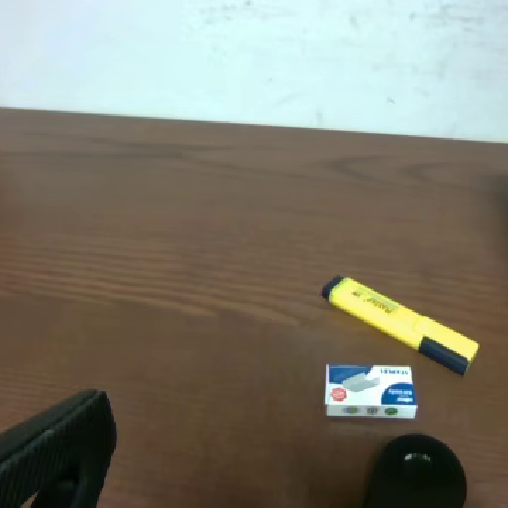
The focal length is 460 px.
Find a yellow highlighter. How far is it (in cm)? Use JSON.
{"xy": [425, 336], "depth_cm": 30.6}
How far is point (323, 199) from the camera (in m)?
0.47
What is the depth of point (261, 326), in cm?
32.8
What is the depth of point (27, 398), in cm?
27.4
